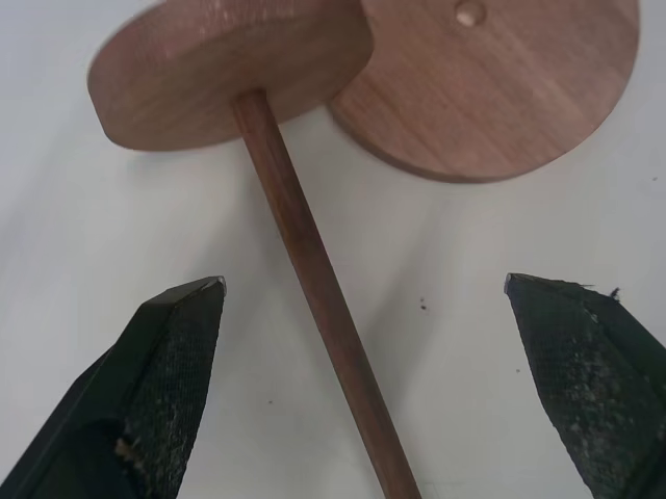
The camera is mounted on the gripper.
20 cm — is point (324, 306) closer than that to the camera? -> yep
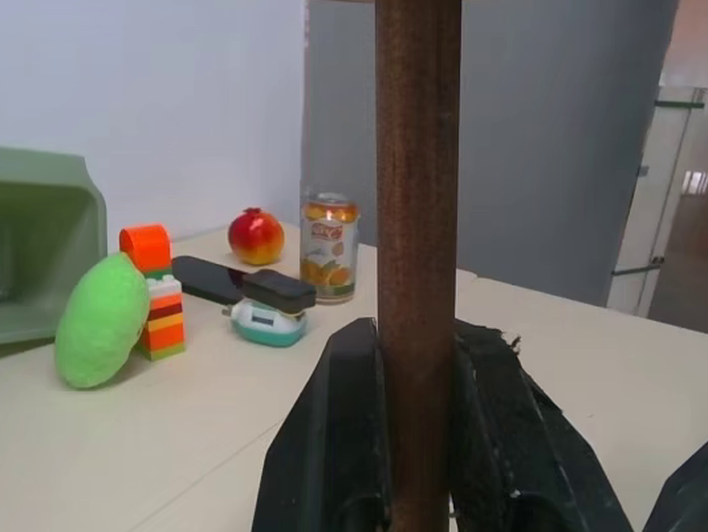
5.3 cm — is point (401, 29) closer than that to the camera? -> nope
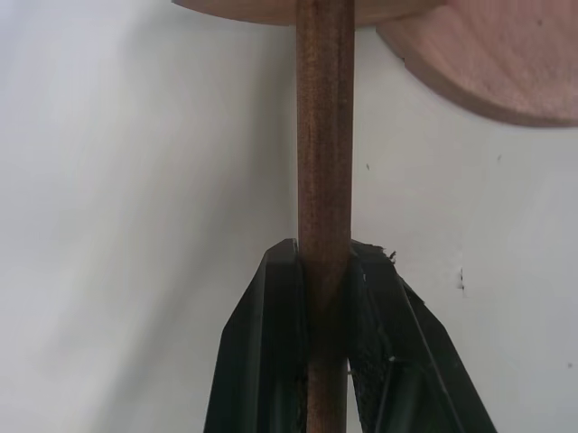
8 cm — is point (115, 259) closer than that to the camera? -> nope
